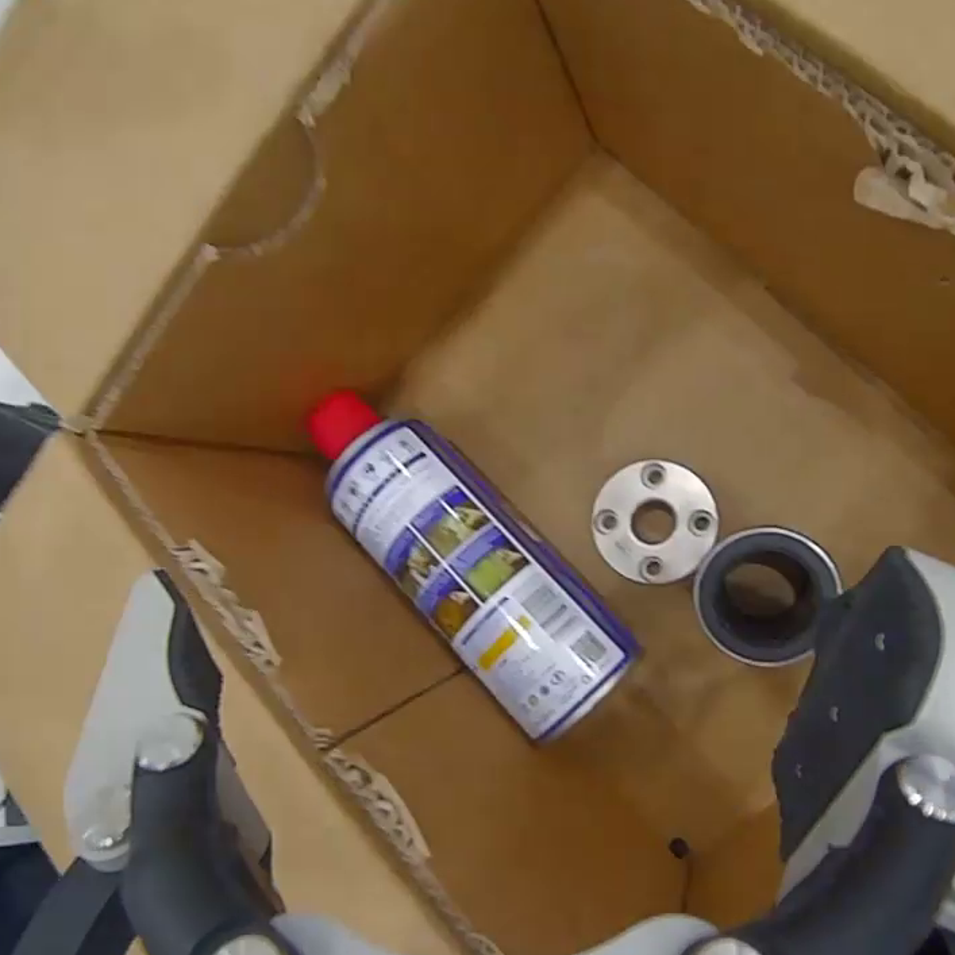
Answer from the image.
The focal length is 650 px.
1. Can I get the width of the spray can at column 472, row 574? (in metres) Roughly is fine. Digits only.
0.06
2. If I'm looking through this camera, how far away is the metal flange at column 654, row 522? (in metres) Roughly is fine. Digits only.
0.30
